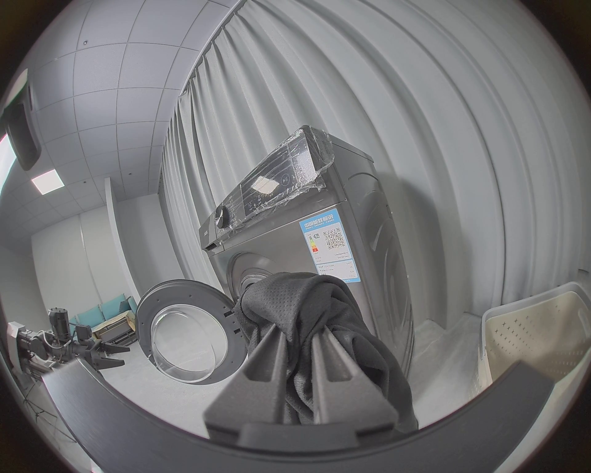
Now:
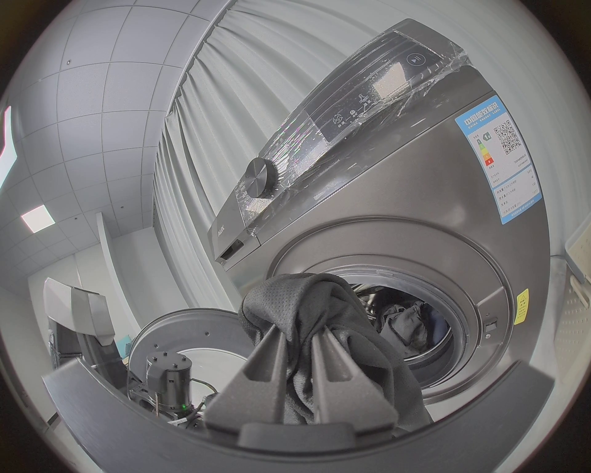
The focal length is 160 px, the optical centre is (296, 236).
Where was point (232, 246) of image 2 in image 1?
[210, 245]
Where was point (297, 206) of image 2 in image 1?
[237, 238]
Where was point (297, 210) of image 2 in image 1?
[237, 240]
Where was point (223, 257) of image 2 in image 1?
[206, 248]
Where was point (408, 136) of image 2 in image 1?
[276, 225]
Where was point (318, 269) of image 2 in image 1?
[250, 272]
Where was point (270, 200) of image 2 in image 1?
[226, 231]
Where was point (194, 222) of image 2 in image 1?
[195, 202]
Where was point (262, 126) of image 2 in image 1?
[261, 132]
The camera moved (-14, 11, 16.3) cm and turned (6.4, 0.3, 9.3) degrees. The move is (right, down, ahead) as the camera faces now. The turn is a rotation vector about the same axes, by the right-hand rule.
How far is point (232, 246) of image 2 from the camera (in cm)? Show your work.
Same point in image 1: (210, 245)
Lens distortion: too large to triangulate
Depth by eye: about 32.9 cm
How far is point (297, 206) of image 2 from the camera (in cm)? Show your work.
Same point in image 1: (237, 238)
Lens distortion: small
Corrected for the turn = (237, 238) rotated by (-6.4, -0.3, -9.3) degrees = (238, 266)
Disparity in y = 266 - 206 = 60 px
Pixels from centre = 266 - 236 = 30 px
Depth = (focal length * move down - pixels from centre * move ahead) / disparity = (160 * 11 - 30 * 16.3) / 60 = (1760 - 489) / 60 = 1271 / 60 = 21.2 cm
